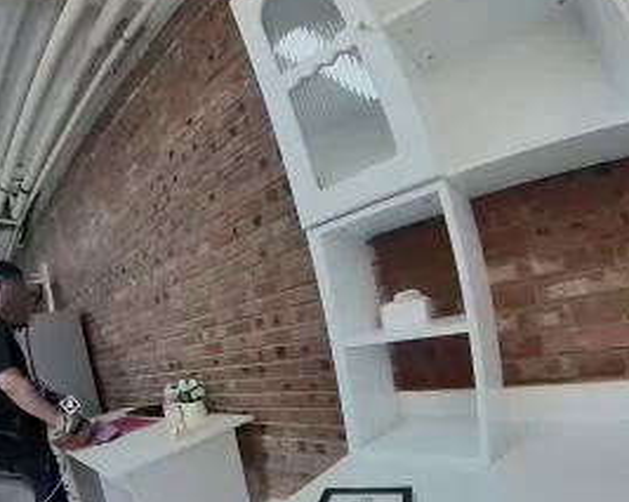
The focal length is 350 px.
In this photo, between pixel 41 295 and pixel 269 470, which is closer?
pixel 269 470

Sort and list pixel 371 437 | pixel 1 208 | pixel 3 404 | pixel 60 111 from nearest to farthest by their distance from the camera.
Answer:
pixel 371 437
pixel 3 404
pixel 60 111
pixel 1 208

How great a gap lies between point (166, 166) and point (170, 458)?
127.5cm

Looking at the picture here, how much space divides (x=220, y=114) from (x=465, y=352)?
1180mm

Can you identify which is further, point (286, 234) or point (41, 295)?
point (41, 295)

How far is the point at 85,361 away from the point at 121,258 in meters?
0.872

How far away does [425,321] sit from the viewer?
31.05 inches

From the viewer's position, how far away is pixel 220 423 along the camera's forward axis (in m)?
1.219

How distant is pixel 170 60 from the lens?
155.9 cm

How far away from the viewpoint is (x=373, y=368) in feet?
2.768

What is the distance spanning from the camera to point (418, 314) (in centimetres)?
79.8

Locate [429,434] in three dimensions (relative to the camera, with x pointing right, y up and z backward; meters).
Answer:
(0.276, -0.384, -0.742)

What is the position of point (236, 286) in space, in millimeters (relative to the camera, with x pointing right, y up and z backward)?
(-292, -129, -1355)

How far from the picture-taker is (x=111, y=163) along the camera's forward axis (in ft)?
6.114

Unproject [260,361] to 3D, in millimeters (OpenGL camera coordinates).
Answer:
(-191, -409, -1286)

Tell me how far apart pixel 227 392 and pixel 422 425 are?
0.865 m

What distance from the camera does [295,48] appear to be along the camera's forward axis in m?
0.814

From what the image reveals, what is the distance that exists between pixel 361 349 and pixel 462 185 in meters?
0.402

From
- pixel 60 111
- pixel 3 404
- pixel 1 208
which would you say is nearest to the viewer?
pixel 3 404

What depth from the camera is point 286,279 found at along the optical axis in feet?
4.032

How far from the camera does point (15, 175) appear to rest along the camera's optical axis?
210.6 cm

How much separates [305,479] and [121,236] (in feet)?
5.165

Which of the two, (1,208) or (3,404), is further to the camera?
(1,208)
